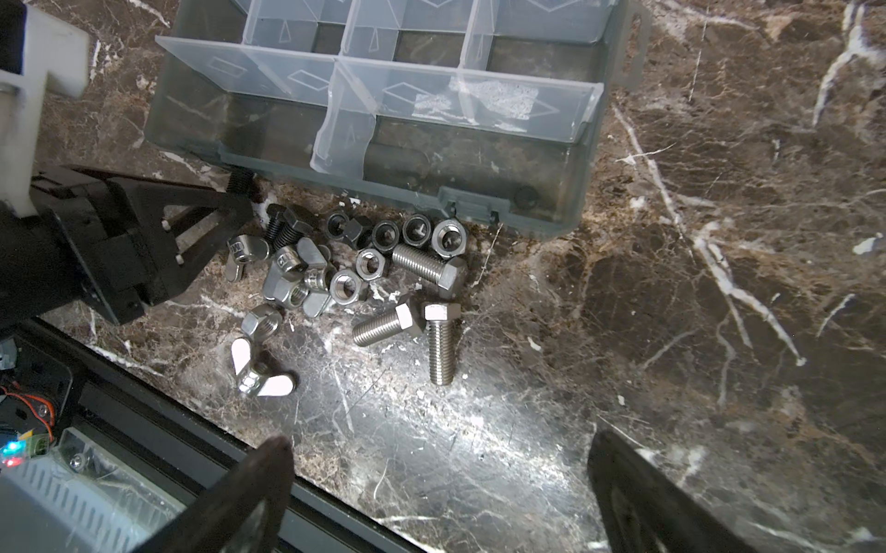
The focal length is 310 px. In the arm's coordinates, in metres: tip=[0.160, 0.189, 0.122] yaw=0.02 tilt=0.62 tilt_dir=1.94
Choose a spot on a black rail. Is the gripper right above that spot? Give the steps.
Black rail: at (158, 431)
Going straight down, the gripper lands at: (481, 374)
Error right in the image ≈ -0.265 m
Error up in the image ≈ -0.052 m
Image right, in the arm's axes = (cos(yaw), sin(yaw)) = (cos(0.02), sin(0.02)) = (1.000, 0.020)
Image up, in the arm's axes = (-sin(yaw), cos(yaw)) = (-0.020, 1.000)
Move = error right × image right + error up × image up = -0.265 × (1.000, 0.020) + (-0.052) × (-0.020, 1.000) = (-0.264, -0.057) m
Target = tip + move = (0.160, 0.189) + (-0.264, -0.057) = (-0.104, 0.132) m
Length of the move = √((-0.264)² + (-0.057)²) = 0.270 m
Lined up (within 0.02 m)? 0.270 ≥ 0.02, so no
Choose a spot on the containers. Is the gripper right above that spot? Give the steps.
Containers: at (421, 114)
Going straight down, the gripper lands at: (481, 374)
Error right in the image ≈ -0.037 m
Error up in the image ≈ 0.166 m
Image right, in the arm's axes = (cos(yaw), sin(yaw)) = (cos(0.02), sin(0.02)) = (1.000, 0.020)
Image up, in the arm's axes = (-sin(yaw), cos(yaw)) = (-0.020, 1.000)
Move = error right × image right + error up × image up = -0.037 × (1.000, 0.020) + 0.166 × (-0.020, 1.000) = (-0.040, 0.165) m
Target = tip + move = (0.160, 0.189) + (-0.040, 0.165) = (0.120, 0.354) m
Length of the move = √((-0.040)² + 0.165²) = 0.170 m
Lined up (within 0.02 m)? 0.170 ≥ 0.02, so no
